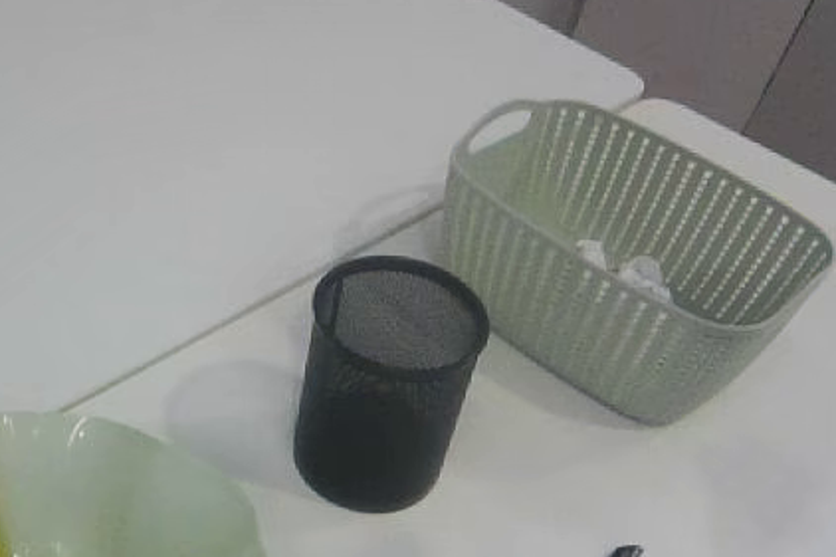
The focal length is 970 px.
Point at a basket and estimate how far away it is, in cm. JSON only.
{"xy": [583, 175], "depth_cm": 66.6}
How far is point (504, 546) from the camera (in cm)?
49.5
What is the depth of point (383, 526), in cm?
49.2
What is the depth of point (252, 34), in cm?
84.0
